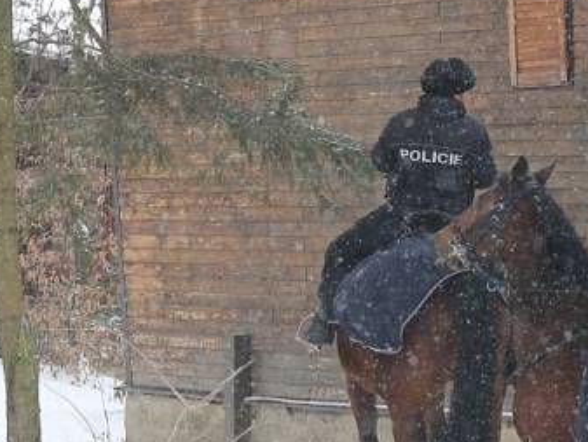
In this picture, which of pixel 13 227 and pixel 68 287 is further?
pixel 68 287

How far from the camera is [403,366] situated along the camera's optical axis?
58.7 feet

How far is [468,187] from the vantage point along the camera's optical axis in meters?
17.7

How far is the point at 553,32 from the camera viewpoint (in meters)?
23.1

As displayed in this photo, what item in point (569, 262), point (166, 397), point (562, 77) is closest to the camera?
point (569, 262)

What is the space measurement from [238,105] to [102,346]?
27818 mm

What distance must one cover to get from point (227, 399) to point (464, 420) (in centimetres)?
1054

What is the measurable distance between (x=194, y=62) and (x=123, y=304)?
9.77 metres

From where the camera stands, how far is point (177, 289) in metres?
28.6

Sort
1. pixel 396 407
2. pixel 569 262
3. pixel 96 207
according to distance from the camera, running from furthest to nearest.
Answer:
pixel 96 207, pixel 396 407, pixel 569 262

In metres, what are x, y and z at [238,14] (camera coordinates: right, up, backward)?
(-0.45, 1.68, -26.83)

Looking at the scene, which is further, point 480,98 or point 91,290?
point 91,290

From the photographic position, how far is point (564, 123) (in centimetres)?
2316

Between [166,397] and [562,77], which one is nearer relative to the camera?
[562,77]

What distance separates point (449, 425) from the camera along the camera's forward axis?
16833mm

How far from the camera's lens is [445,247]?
16083 mm

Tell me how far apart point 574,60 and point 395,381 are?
550 cm

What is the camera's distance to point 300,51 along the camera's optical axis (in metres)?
26.1

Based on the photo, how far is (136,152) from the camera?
1987 cm

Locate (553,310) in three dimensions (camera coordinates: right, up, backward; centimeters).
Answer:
(123, -42, -1546)

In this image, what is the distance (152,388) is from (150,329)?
526 millimetres

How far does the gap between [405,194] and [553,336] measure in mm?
2503

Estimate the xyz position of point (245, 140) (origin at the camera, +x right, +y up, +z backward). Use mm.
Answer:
(-297, 489, -20061)
